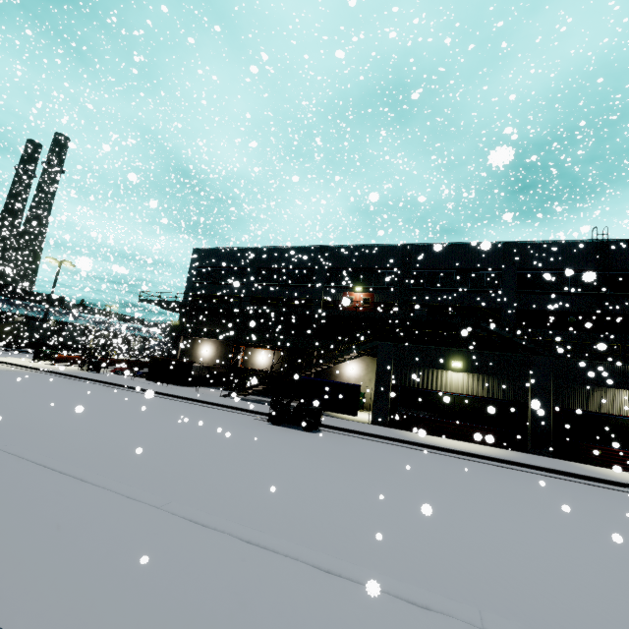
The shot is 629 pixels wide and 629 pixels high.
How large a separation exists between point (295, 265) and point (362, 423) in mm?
18187

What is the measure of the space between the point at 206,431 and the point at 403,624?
1051 cm

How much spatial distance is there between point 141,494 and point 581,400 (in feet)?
63.3

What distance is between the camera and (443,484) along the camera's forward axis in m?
9.84

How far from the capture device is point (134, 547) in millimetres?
4293

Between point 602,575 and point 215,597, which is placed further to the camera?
point 602,575

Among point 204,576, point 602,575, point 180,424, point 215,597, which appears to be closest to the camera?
point 215,597

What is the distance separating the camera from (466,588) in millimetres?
4812

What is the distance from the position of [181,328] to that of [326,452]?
87.9ft

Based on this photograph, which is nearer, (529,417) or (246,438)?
(246,438)

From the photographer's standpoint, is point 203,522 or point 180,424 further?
point 180,424

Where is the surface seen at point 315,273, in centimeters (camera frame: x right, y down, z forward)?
(15, -406, 3133)

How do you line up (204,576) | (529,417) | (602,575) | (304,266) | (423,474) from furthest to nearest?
(304,266) > (529,417) > (423,474) > (602,575) > (204,576)

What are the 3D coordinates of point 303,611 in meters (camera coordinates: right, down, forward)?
(-0.13, 3.35, 3.55)

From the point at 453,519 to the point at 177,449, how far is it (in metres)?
7.92

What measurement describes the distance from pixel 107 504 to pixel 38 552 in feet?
4.72

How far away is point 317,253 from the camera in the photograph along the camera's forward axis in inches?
1244

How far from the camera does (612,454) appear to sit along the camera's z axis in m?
14.9

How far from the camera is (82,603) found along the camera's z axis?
10.8 ft

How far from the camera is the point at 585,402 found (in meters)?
15.6

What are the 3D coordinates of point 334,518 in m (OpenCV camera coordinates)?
(0.42, 4.25, 6.55)

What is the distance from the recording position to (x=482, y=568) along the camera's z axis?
5410 mm

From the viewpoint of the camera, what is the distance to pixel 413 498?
27.1 feet
